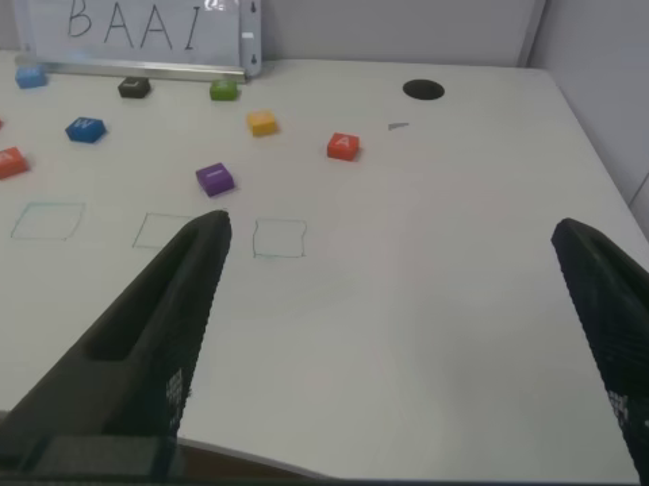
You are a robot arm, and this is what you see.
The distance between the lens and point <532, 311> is 36 centimeters.
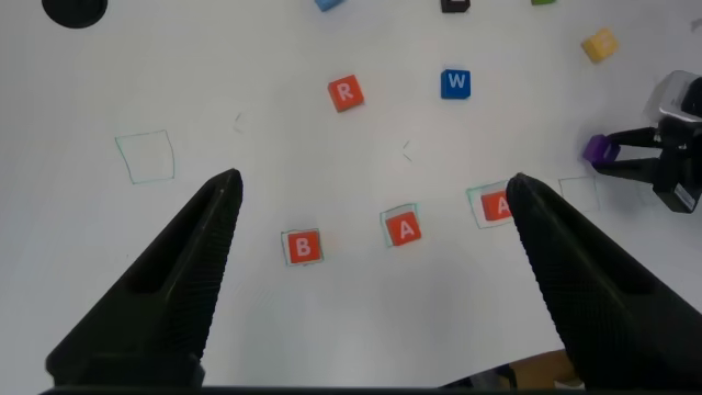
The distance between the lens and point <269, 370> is 36 centimeters.
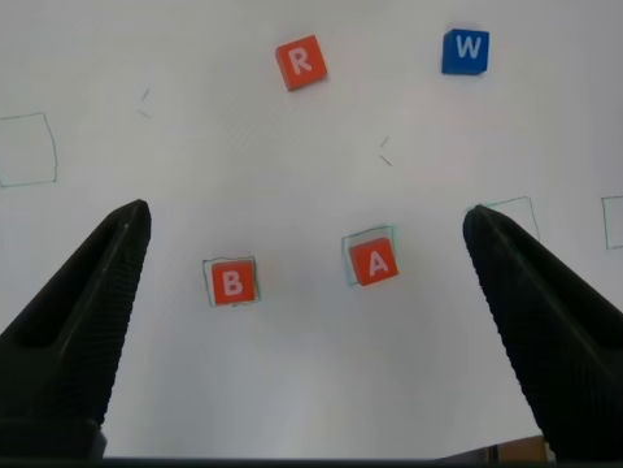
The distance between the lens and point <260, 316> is 33 centimeters.
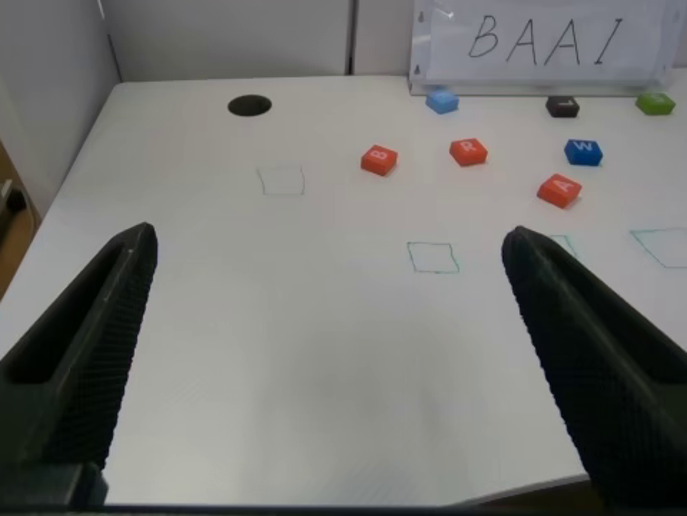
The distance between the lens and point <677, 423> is 7 centimeters.
